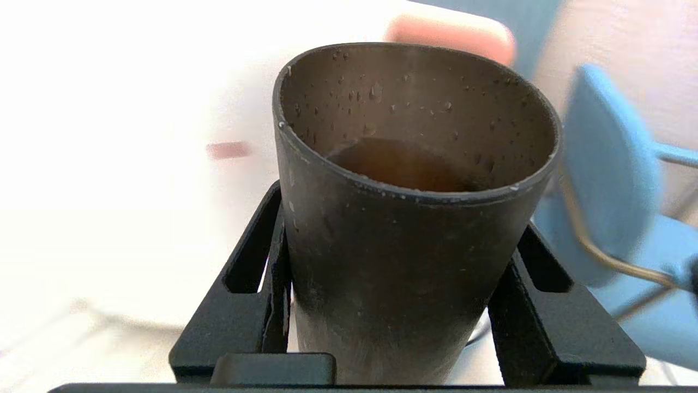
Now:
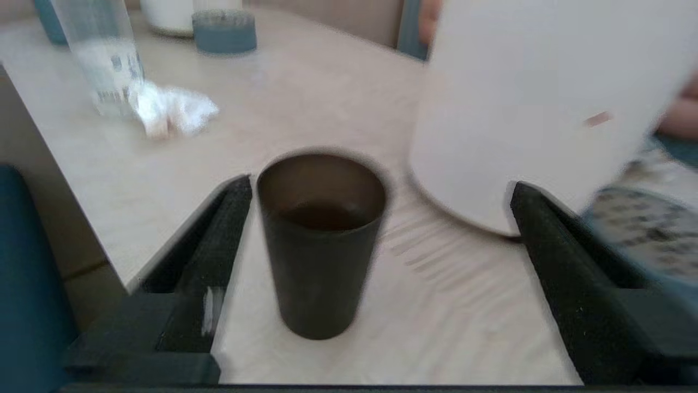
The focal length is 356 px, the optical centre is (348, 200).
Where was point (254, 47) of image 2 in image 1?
out of view
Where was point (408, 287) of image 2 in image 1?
out of view
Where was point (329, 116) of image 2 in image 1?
out of view
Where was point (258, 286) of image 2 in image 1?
out of view
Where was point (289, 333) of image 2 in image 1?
out of view
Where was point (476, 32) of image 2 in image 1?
out of view
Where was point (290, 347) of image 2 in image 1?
out of view
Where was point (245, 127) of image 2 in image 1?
out of view
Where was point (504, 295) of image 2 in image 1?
out of view
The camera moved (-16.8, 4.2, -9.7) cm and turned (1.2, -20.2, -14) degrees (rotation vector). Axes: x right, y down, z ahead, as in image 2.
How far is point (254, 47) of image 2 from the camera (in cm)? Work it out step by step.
Same point in image 1: out of view, so can't triangulate
Depth ≈ 74.2 cm
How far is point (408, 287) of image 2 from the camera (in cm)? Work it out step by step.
Same point in image 1: out of view, so can't triangulate
Depth ≈ 29.8 cm
